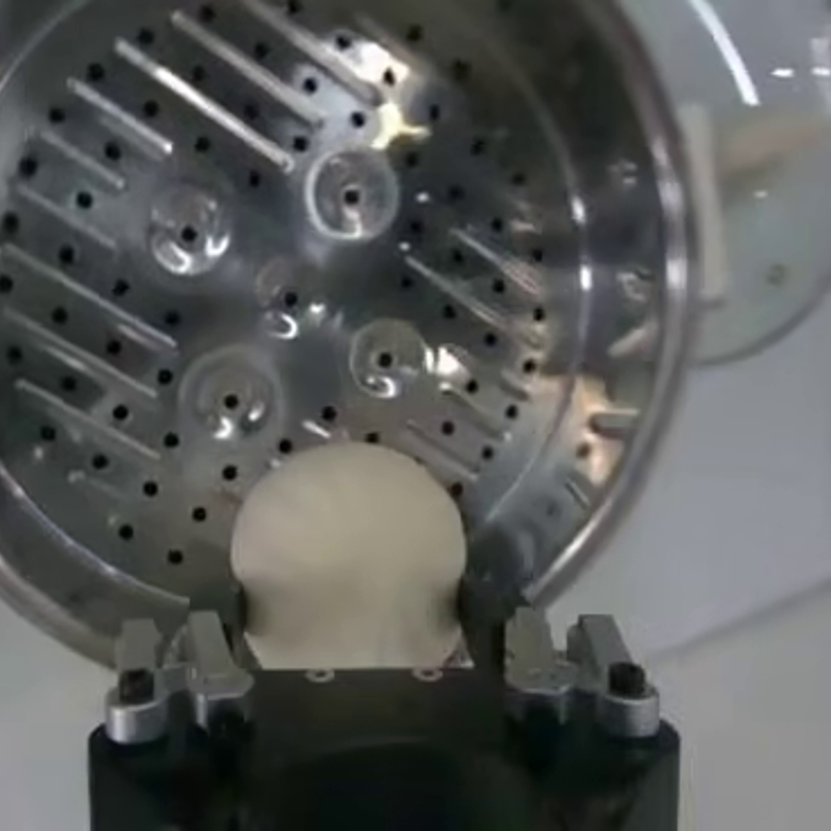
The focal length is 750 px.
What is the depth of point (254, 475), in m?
0.34
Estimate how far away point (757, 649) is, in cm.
54.4
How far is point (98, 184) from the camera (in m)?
0.30
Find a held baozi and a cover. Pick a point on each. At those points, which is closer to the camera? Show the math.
Held baozi: at (346, 554), depth ≈ 23.2 cm
Cover: at (771, 156), depth ≈ 46.0 cm
Compare the depths: 23.2 < 46.0
Answer: held baozi
